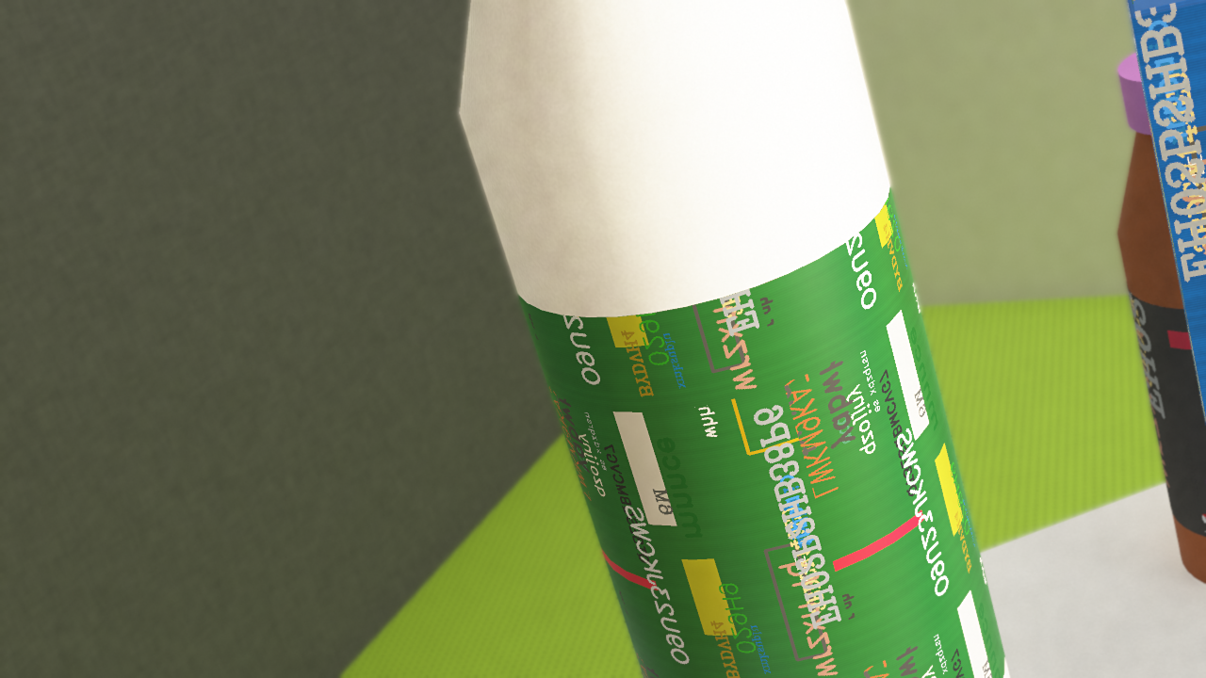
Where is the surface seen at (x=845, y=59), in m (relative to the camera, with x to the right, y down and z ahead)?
(0.044, -0.051, 0.364)

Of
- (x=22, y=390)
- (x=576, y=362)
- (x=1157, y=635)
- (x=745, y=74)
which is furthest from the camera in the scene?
(x=22, y=390)

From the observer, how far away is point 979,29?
382.5cm

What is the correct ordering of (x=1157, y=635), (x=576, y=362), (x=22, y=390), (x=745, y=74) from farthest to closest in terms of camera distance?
(x=22, y=390) > (x=1157, y=635) > (x=576, y=362) > (x=745, y=74)

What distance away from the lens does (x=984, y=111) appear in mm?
3902

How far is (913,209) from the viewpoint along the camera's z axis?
4076 mm

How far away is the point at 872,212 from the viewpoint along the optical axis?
0.372m

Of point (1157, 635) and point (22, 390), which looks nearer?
point (1157, 635)

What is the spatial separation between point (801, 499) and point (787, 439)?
1.3 cm

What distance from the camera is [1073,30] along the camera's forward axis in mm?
3741

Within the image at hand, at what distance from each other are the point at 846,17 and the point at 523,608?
10.436ft

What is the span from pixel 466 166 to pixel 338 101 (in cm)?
39.3

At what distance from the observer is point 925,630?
394 mm

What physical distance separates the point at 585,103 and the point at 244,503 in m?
3.004

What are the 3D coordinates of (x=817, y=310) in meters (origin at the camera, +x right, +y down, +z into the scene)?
(0.039, -0.005, 0.364)

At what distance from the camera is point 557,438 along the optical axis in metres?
4.087

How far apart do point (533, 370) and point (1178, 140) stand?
145.66 inches

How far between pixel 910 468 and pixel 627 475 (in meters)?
0.055

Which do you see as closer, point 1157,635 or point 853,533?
point 853,533

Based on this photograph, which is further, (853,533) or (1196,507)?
(1196,507)

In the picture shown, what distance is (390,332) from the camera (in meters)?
3.629

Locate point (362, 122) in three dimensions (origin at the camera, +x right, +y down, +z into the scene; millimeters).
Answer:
(-431, -387, 3585)

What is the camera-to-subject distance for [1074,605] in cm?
50.8
